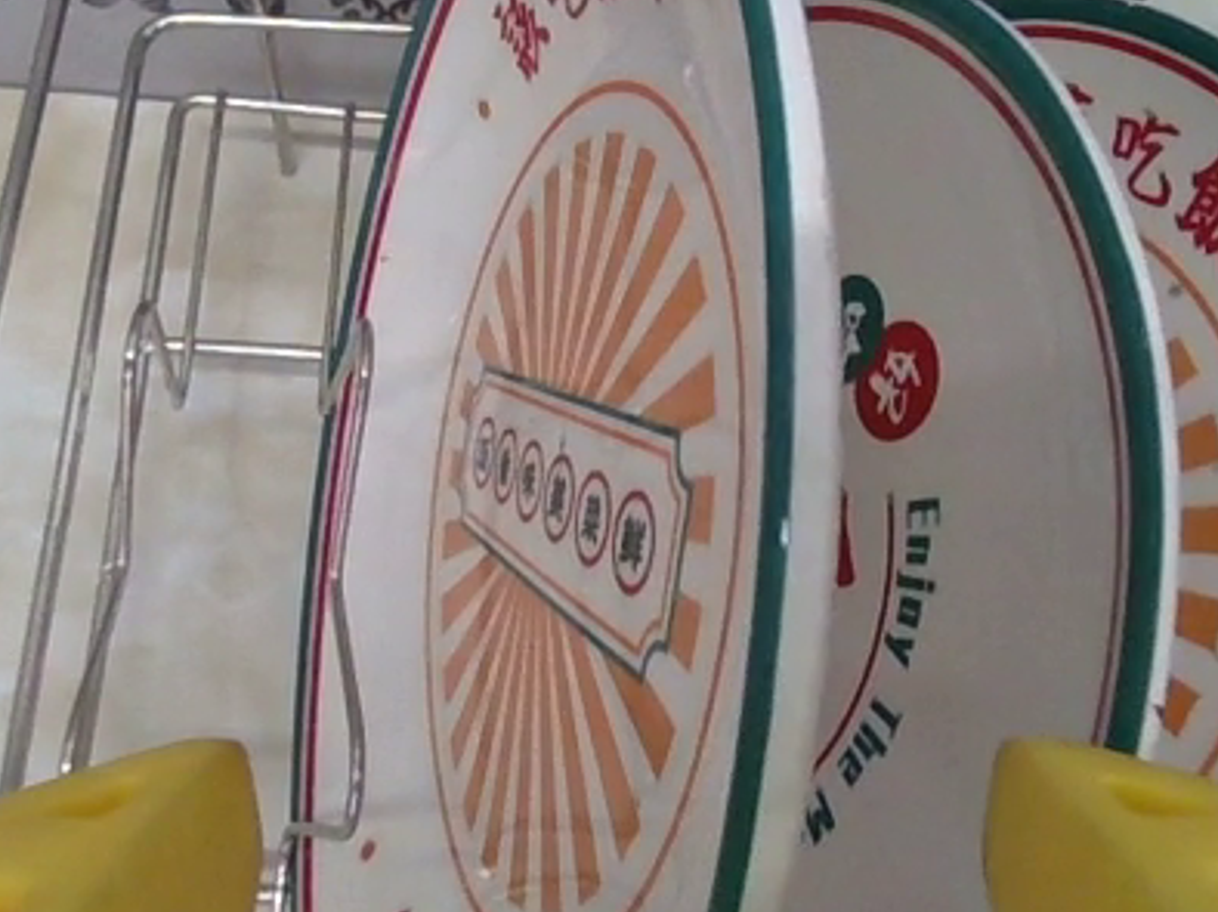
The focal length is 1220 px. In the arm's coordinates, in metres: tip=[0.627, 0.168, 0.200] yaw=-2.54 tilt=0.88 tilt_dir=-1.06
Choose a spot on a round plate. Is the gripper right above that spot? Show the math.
Round plate: pixel (576, 490)
Where the gripper would land: (564, 833)
Error right in the picture ~ 0.001 m
Error up in the picture ~ 0.043 m
Picture right, in the arm's axes = (cos(yaw), sin(yaw)) = (cos(-2.54), sin(-2.54)) = (-0.824, -0.566)
Picture up, in the arm's axes = (-sin(yaw), cos(yaw)) = (0.566, -0.824)
Move = error right * picture right + error up * picture up = 0.001 * (-0.824, -0.566) + 0.043 * (0.566, -0.824) = (0.024, -0.036) m
New position = tip + move = (0.627, 0.168) + (0.024, -0.036) = (0.651, 0.132) m
Length of the move = sqrt(0.024**2 + (-0.036)**2) = 0.043 m
Lined up (within 0.02 m)? 0.043 >= 0.02, so no
